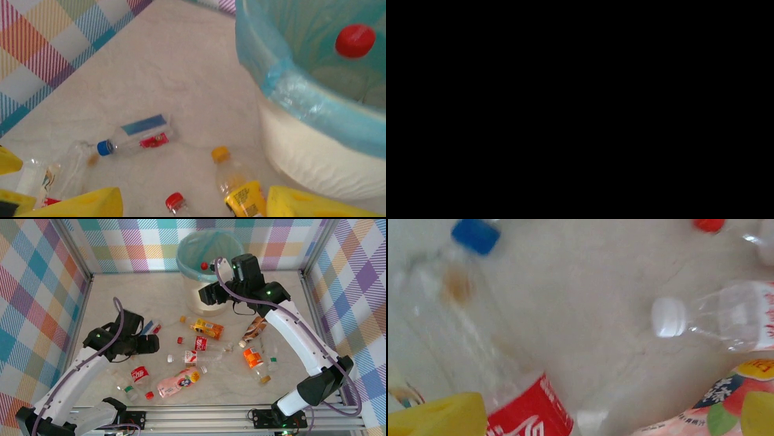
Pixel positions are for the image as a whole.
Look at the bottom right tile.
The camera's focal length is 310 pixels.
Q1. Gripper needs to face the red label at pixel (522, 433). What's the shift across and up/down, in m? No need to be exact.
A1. Adjust 0.06 m left and 0.10 m down.

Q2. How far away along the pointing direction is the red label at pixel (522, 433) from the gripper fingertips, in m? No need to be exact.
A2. Still 0.07 m.

